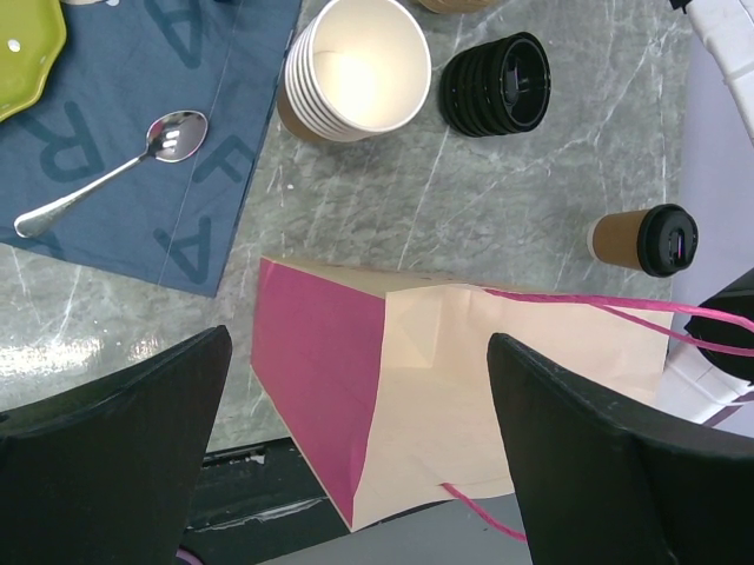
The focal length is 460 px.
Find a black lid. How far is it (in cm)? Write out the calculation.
Location: (668, 234)
Endpoints: (667, 205), (667, 276)
Span in the image = 276 − 205 = 71 px
Real span ≈ 8.2 cm
Depth = focal length × real span ÷ span in the image = 460 × 8.2 ÷ 71 = 53.1 cm
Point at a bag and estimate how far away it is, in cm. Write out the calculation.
Location: (370, 358)
Endpoints: (441, 499), (467, 284)
Span in the image = √((467 − 441)² + (499 − 284)²) = 217 px
Real span ≈ 10.7 cm
Depth = focal length × real span ÷ span in the image = 460 × 10.7 ÷ 217 = 22.7 cm
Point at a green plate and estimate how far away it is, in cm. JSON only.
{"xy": [32, 24], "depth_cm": 33.8}
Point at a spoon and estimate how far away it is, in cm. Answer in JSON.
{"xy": [177, 134], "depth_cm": 38.5}
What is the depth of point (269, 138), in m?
0.431
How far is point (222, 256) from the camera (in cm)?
42.5
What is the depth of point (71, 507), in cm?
7.3
